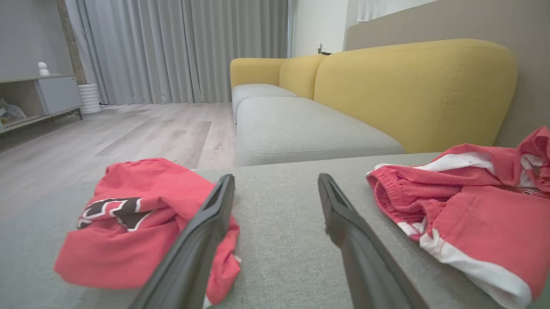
Prompt: Which object lies further away from the lens, the jersey near (142, 215) or the shorts near (472, 201)? Reply in plain English.
Response: The shorts is the farther one.

Prompt: From the camera's point of view, is the spot at pixel (47, 252) more than 0.1 m away?
Response: yes

Prompt: Depth to the spot at pixel (129, 84), please. In m, please. Reply in plain English.
Response: Estimated at 3.17 m.

Prompt: Which is closer to where the photo was taken from, the spot at pixel (199, 114) or the spot at pixel (42, 168)? Reply in plain English.
Response: The closer one is the spot at pixel (42, 168).

Prompt: Who's closer to the camera, the spot at pixel (198, 29) or the spot at pixel (340, 227)? Reply in plain English.
Response: The spot at pixel (340, 227) is the nearer one.

Prompt: I want to know how far the spot at pixel (203, 63) is from the camera. In m, please. Reply in plain English.
Response: Approximately 3.26 m.

